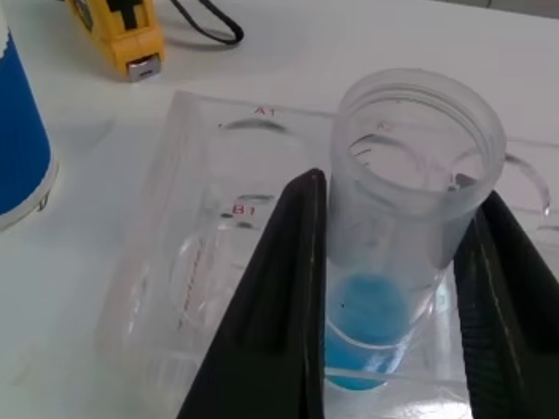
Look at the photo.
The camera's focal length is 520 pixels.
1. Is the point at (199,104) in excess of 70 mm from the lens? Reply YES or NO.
YES
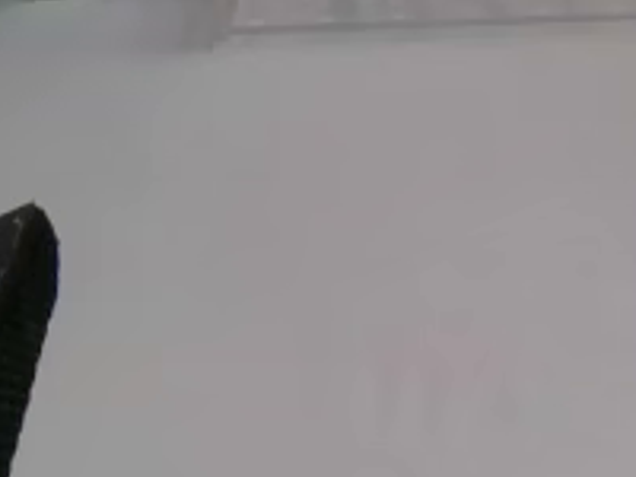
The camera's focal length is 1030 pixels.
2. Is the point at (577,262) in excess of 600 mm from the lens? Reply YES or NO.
NO
